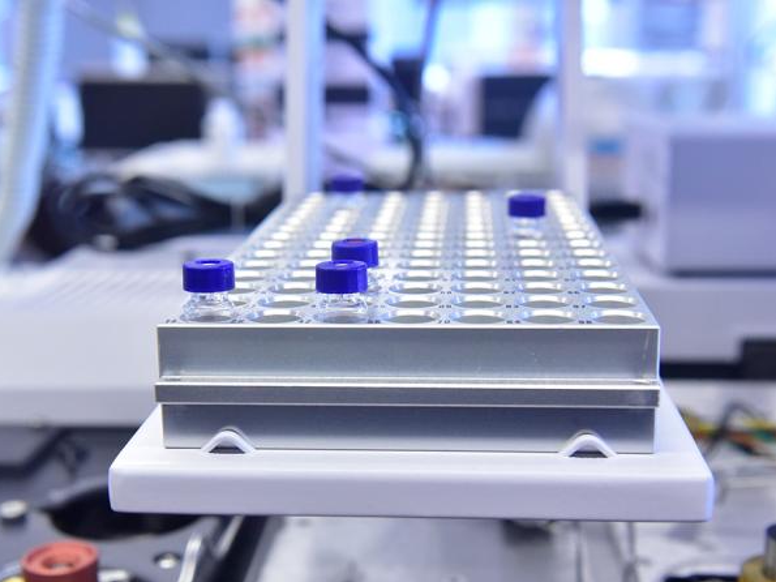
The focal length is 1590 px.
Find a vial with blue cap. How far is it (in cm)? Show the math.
Location: (209, 291)
Endpoints: (208, 259), (209, 321)
Size in the image = sqrt((209 - 208)^2 + (321 - 259)^2) = 62 px
True size ≈ 1.4 cm
Distance from the camera = focal length * true size / size in the image = 1590 * 1.4 / 62 = 35.9 cm
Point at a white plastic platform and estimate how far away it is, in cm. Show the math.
Location: (417, 482)
Endpoints: (110, 482), (710, 482)
Size in the image = 710 - 110 = 600 px
True size ≈ 12.8 cm
Distance from the camera = focal length * true size / size in the image = 1590 * 12.8 / 600 = 33.9 cm
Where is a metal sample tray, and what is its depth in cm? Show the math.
Location: (423, 337)
Endpoints: (161, 349), (657, 325)
Size in the image = sqrt((657 - 161)^2 + (349 - 325)^2) = 497 px
True size ≈ 10.8 cm
Distance from the camera = focal length * true size / size in the image = 1590 * 10.8 / 497 = 34.6 cm
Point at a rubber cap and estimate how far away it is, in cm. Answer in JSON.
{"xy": [60, 576], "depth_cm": 40.2}
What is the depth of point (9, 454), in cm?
51.7
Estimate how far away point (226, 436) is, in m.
0.347
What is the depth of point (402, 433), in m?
0.349
